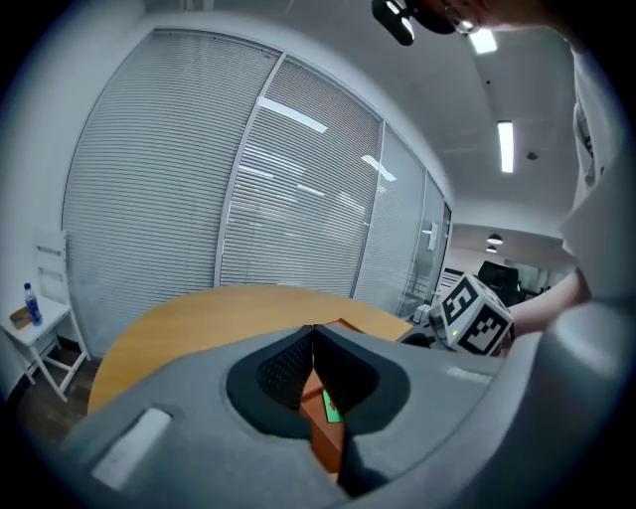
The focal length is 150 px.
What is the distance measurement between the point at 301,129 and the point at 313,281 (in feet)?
3.56

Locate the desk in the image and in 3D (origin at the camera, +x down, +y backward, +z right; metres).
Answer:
[200, 319], at (0.200, -0.359, -0.347)

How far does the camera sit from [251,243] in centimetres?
83.3

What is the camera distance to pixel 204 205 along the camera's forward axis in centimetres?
66.3

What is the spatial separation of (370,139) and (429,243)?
1.97m

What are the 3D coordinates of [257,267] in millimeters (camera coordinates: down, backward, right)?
(93, -876, -358)

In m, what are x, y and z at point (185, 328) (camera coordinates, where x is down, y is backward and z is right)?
(0.203, -0.299, -0.351)

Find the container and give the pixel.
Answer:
[323,441]

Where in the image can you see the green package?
(331, 405)

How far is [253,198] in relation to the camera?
31.12 inches

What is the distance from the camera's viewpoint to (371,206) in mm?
1291

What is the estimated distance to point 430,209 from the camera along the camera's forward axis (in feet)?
6.66

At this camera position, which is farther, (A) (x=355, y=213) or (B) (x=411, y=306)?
(B) (x=411, y=306)

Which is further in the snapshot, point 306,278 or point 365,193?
point 365,193

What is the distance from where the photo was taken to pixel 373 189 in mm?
1270

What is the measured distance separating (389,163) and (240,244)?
61.98 inches

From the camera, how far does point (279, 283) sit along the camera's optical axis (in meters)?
0.97

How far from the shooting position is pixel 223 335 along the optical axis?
0.33 metres

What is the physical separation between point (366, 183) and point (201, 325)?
1.42 m

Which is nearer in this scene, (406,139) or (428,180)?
(406,139)
